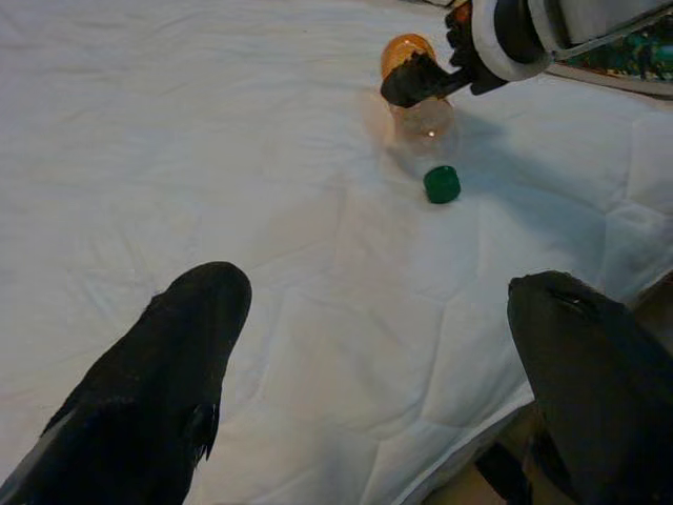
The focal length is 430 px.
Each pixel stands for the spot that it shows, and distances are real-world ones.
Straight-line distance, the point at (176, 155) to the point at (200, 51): 7.5 inches.
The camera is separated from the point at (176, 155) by 16.9 inches.
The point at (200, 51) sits 21.2 inches from the camera.
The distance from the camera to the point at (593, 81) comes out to 16.9 inches.
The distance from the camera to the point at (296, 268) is 13.3 inches.
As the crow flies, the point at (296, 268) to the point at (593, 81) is 13.8 inches.
